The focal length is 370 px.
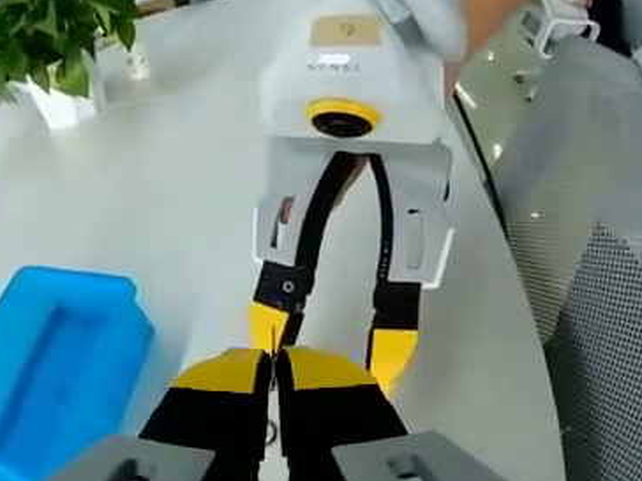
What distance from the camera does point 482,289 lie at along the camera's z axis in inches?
9.81

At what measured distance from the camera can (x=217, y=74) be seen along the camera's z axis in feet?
1.976

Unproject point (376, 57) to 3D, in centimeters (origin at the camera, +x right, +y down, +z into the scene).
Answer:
(1.9, -5.8, 10.8)

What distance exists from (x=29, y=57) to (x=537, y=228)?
65.8 centimetres

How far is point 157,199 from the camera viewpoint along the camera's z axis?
0.356 meters

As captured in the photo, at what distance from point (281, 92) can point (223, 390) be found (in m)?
0.096

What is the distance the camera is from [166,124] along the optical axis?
18.99 inches

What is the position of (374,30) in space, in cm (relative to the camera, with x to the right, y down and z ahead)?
(2.0, -6.8, 10.9)

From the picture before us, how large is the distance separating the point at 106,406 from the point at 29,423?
0.280 ft

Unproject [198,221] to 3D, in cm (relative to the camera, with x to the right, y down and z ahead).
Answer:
(-11.2, -1.6, 32.9)

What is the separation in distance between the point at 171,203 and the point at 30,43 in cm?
36.3

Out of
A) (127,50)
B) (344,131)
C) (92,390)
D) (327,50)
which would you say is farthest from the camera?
(127,50)

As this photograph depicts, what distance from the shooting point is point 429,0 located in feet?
0.342

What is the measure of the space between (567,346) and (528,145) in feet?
0.556

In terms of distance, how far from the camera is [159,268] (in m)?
0.290

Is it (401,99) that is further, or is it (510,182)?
(510,182)

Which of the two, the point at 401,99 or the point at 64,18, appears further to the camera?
the point at 64,18

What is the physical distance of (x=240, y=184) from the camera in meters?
0.361

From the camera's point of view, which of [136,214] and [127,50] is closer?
[136,214]

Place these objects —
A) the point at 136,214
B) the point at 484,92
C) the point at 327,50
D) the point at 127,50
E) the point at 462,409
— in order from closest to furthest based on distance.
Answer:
the point at 327,50 → the point at 462,409 → the point at 136,214 → the point at 127,50 → the point at 484,92

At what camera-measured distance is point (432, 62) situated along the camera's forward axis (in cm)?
12.9

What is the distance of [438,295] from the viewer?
252mm

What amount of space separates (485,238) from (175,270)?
9.91 inches
